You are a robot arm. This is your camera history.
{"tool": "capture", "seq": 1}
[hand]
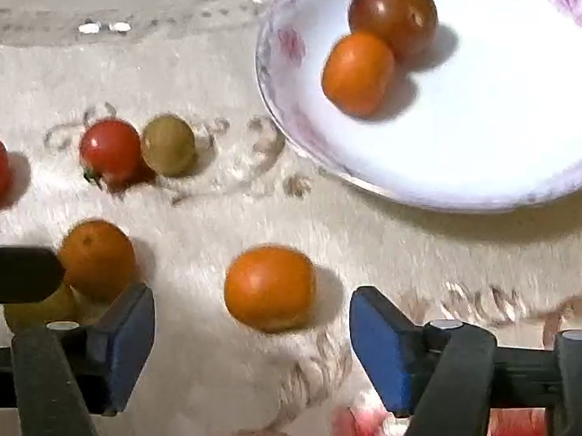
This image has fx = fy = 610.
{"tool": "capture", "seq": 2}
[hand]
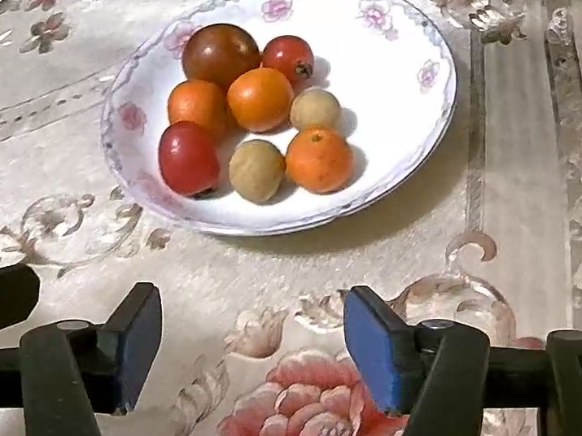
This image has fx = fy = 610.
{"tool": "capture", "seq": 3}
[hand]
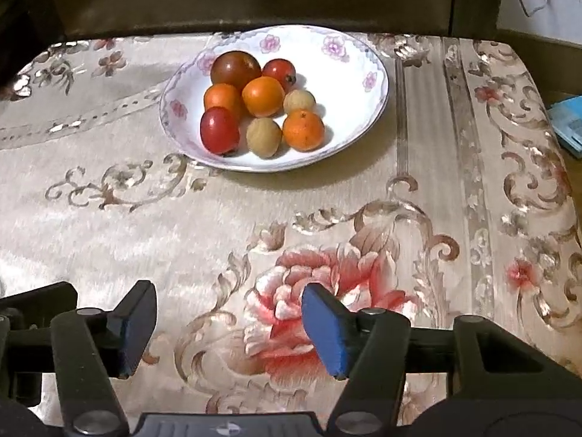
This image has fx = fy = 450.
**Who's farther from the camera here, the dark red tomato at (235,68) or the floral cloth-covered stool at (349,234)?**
the dark red tomato

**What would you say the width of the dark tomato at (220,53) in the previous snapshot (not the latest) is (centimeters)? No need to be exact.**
4 cm

